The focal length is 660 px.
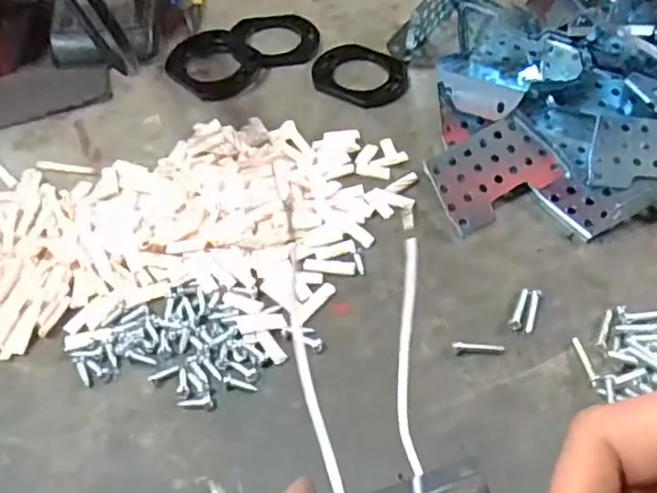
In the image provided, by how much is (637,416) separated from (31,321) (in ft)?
0.814

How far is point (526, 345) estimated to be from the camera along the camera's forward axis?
0.942 ft

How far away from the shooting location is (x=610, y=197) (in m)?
0.328

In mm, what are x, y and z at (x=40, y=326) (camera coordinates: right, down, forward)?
(-126, 35, 296)

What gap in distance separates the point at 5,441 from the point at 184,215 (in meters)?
0.123

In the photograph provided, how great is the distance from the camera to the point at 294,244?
1.048ft

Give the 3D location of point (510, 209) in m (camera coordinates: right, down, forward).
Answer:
(0.095, -0.019, 0.339)

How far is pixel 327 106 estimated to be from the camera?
39.0cm

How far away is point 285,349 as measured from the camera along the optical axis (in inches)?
11.32

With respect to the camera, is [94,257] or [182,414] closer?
[182,414]

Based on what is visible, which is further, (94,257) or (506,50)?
(506,50)

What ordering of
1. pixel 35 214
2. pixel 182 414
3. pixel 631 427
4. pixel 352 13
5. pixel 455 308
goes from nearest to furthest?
pixel 631 427
pixel 182 414
pixel 455 308
pixel 35 214
pixel 352 13

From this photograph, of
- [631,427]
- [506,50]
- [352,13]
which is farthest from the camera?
[352,13]

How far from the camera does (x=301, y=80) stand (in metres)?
0.408

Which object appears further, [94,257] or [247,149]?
[247,149]

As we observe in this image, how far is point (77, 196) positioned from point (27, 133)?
6.3cm

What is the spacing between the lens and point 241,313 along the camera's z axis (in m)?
0.297

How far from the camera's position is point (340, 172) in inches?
13.87

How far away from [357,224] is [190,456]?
13.3 centimetres

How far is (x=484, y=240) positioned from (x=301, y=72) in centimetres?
16.5

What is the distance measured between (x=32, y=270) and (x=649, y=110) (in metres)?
0.320

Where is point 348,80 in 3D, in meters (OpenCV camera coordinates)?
(0.013, -0.102, 0.404)

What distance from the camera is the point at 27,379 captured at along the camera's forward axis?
285 millimetres
